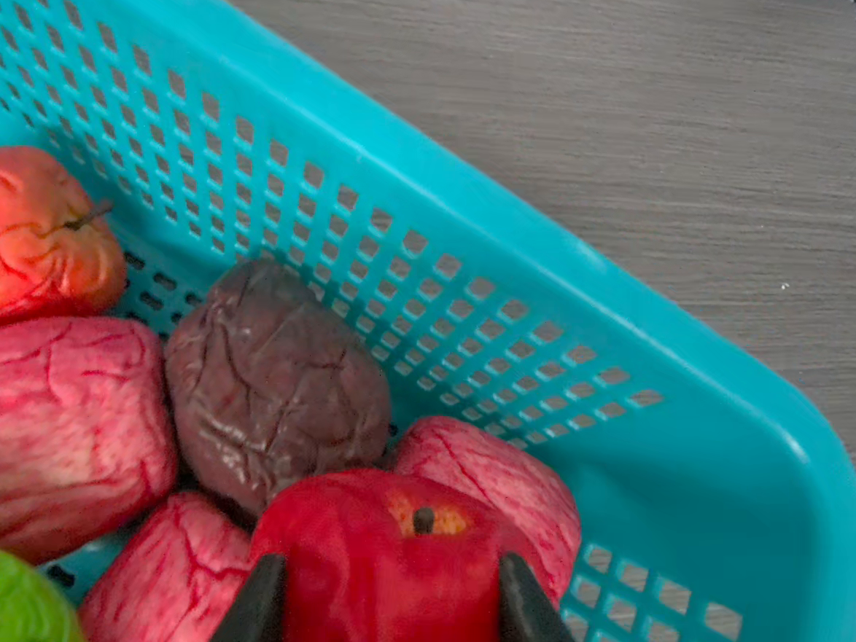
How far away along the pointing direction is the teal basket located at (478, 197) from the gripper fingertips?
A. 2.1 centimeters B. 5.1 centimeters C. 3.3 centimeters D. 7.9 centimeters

B

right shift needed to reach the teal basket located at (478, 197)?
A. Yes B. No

A

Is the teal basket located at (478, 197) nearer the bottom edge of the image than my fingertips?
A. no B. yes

A

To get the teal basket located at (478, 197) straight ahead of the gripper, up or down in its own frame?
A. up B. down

A

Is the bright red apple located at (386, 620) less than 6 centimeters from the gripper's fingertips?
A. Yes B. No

A

